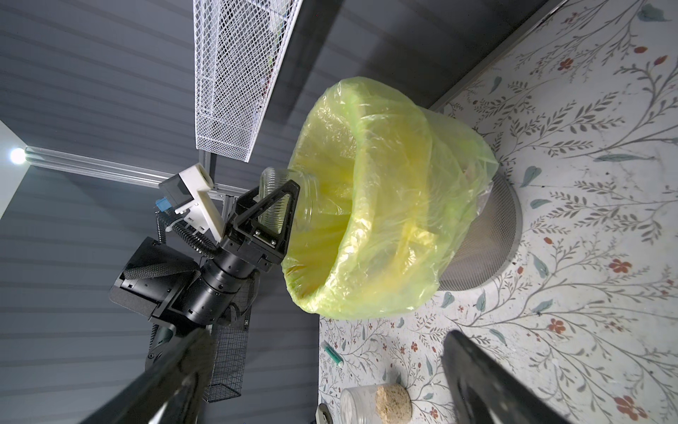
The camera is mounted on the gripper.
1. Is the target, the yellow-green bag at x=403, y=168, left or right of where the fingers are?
Right.
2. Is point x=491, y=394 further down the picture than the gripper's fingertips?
Yes.
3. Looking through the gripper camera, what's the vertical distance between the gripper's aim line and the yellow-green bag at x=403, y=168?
Up by 2.7 cm.
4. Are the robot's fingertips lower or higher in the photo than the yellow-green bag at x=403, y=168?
Lower.
